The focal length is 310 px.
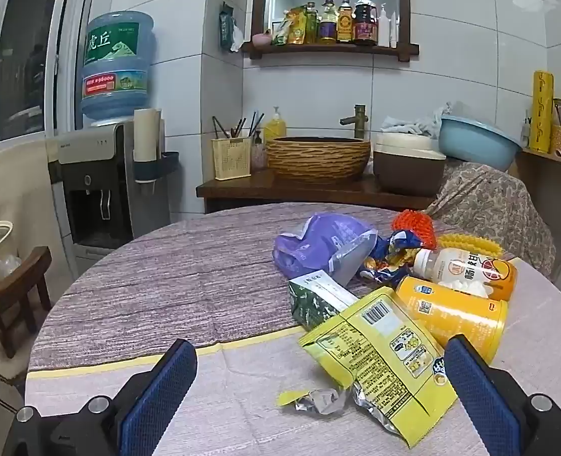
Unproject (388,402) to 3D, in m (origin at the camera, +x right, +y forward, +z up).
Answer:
(0.079, 0.195, -0.131)

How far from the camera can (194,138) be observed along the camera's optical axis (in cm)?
105.0

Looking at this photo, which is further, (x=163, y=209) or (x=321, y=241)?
(x=163, y=209)

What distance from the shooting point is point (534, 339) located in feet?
0.829

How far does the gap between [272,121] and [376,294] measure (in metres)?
1.160

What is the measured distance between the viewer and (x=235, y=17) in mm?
1115

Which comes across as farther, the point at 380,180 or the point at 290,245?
the point at 380,180

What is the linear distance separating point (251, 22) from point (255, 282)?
1.298 meters

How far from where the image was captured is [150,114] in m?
0.843

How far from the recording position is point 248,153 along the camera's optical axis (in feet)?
3.771

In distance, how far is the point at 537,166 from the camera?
41.81 inches

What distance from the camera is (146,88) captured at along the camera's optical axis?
37.85 inches

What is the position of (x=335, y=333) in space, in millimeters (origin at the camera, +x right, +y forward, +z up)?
(42, 230, -83)

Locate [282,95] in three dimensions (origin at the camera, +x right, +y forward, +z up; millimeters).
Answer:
(-6, 1306, 595)

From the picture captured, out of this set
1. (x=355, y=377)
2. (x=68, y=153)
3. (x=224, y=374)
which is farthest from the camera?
(x=68, y=153)

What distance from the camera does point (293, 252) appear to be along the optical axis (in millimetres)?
388

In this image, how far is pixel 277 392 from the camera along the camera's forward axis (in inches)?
9.26

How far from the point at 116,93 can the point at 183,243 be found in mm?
677

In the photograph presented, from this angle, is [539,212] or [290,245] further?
[539,212]

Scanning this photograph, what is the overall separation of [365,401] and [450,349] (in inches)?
5.36

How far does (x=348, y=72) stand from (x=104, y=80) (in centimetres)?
97.3

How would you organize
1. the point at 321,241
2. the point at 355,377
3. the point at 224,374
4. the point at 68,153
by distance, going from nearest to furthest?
the point at 355,377 < the point at 224,374 < the point at 321,241 < the point at 68,153

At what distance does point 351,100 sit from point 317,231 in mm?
1037
